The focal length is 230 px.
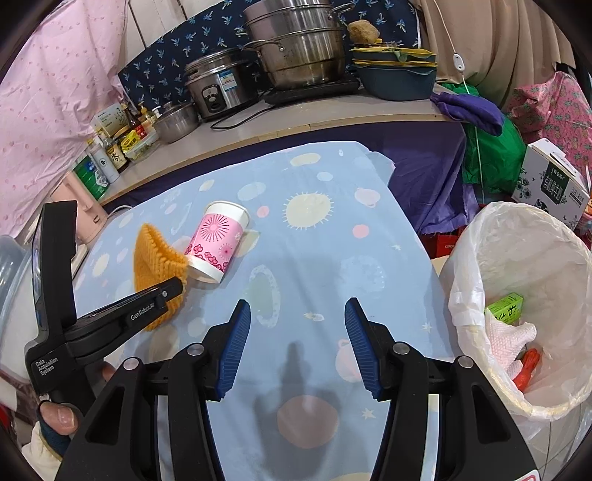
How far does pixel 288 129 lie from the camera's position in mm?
442

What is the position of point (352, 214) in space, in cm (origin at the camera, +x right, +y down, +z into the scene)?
(6.8, -4.2, 27.4)

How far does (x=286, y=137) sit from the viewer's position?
1.483ft

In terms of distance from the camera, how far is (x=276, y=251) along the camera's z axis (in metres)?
0.263

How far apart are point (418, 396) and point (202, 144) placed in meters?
0.662

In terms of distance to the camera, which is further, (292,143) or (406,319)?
(292,143)

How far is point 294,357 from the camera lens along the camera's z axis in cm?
18.1

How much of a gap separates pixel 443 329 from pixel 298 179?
0.282m

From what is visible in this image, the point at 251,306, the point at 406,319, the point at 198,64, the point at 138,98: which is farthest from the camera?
the point at 138,98

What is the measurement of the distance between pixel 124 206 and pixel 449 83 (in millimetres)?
1260

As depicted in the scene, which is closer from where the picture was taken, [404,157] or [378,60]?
[378,60]

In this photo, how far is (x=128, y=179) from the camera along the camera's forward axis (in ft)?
2.057

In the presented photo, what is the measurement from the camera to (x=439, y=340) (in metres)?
0.160

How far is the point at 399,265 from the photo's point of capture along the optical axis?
8.59 inches

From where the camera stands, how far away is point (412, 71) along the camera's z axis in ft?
1.183

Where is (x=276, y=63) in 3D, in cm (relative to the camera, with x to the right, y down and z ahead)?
(-6.1, -52.3, 49.1)

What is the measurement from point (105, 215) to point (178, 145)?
371 mm
